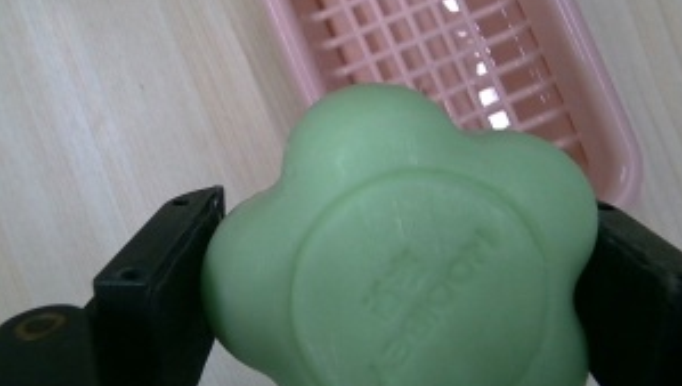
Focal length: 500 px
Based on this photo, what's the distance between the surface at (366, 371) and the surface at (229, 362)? ~12 centimetres
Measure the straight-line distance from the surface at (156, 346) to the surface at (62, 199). ~13 centimetres
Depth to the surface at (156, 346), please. ~7 centimetres
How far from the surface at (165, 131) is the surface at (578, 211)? ~14 centimetres
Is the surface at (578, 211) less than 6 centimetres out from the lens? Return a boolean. False
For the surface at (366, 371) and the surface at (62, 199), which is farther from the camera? The surface at (62, 199)
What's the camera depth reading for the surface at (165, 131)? ~17 centimetres
